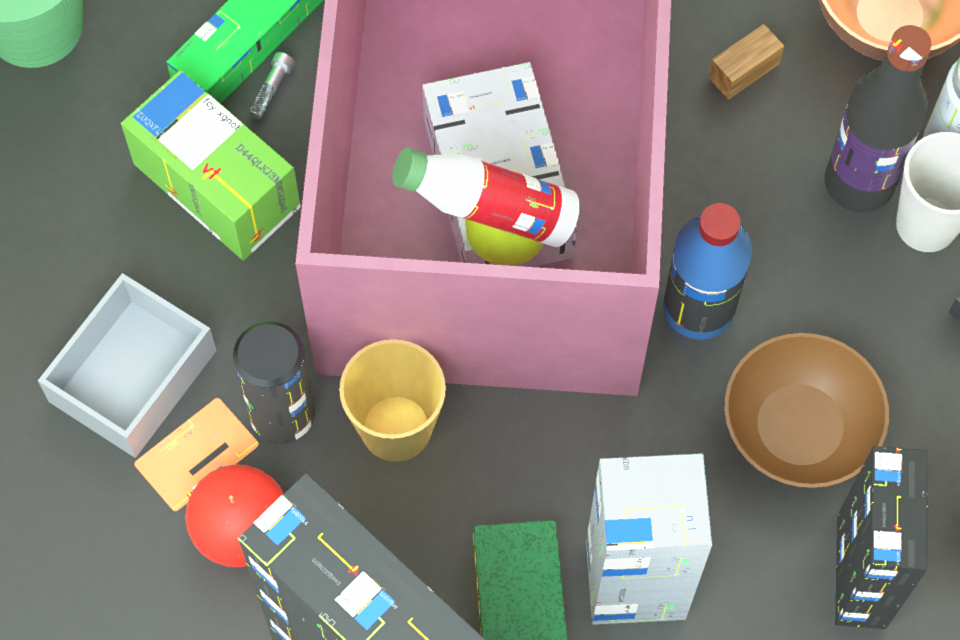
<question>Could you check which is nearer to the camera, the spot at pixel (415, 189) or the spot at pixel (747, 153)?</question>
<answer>spot at pixel (415, 189)</answer>
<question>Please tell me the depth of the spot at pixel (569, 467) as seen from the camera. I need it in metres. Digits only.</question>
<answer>1.7</answer>
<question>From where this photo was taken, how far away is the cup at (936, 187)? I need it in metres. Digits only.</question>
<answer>1.8</answer>
